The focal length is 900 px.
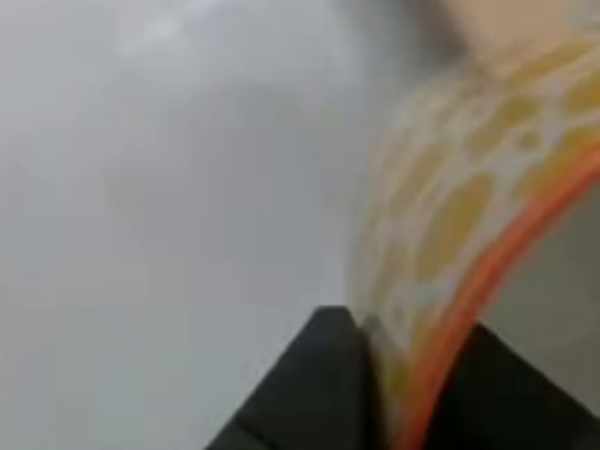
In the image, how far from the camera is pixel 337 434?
0.072 m

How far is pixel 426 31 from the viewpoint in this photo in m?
0.282

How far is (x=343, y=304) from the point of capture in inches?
11.48

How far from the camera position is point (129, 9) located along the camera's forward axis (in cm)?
27.6

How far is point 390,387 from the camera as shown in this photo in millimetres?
87

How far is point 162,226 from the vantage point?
0.285 meters

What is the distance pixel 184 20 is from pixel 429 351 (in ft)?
0.712

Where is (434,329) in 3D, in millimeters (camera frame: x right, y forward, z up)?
(12, 80, -9)

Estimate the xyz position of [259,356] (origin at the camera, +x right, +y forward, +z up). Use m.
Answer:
(-0.013, 0.292, -0.042)

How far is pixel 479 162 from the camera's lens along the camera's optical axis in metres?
0.094

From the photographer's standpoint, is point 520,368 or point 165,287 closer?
point 520,368

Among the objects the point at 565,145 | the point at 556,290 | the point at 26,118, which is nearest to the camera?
the point at 565,145

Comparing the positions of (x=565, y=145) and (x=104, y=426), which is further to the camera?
(x=104, y=426)

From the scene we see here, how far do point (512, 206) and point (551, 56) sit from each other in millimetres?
42

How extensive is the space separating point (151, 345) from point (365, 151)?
9.3 cm

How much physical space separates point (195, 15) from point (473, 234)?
0.212 metres

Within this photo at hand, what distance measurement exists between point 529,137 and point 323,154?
7.76 inches

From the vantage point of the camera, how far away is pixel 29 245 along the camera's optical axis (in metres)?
0.284

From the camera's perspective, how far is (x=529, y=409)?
0.250 feet

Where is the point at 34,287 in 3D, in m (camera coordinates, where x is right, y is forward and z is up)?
(-0.085, 0.285, -0.020)

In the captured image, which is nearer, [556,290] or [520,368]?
[520,368]

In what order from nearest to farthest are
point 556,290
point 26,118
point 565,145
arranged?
point 565,145, point 556,290, point 26,118
